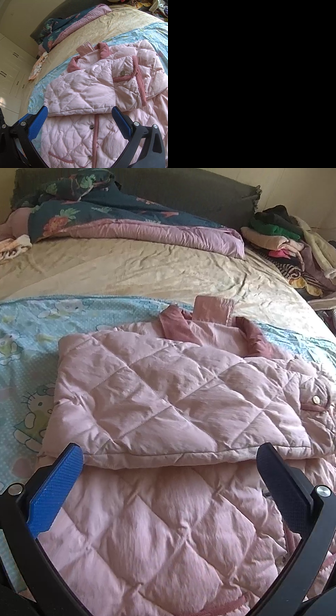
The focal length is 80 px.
Please report how much more distance separates the camera from the spot at pixel (49, 55) than from the spot at pixel (91, 134). In centimetres, please. 83.0 centimeters
I'm trying to figure out if the spot at pixel (59, 63) or the spot at pixel (117, 50) is closer to the camera. Which? The spot at pixel (117, 50)
Is the coat seen at (93, 90) further away from the camera than the spot at pixel (116, 100)? Yes or no? Yes
What is the depth value of the spot at pixel (125, 58), in centimetres? 19.8 centimeters
How far off is the spot at pixel (100, 39) from whoever took this picture, in centimetres? 45.0 centimeters
Give an estimate of the distance between the coat seen at (93, 90) and the spot at pixel (91, 134). In centimetres, please. 12.5 centimeters
